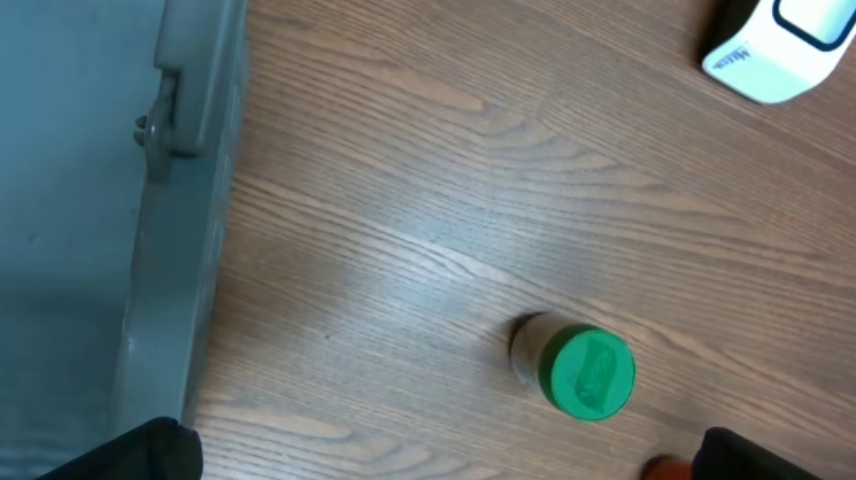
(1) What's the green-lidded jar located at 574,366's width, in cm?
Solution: ~5.9 cm.
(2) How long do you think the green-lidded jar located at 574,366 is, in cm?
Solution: ~10.1 cm.
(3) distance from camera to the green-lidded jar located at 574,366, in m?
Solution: ~0.361 m.
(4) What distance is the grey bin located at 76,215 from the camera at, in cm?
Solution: ~35.9 cm.
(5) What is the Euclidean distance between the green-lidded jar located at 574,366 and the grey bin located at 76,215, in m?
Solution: ~0.360 m.
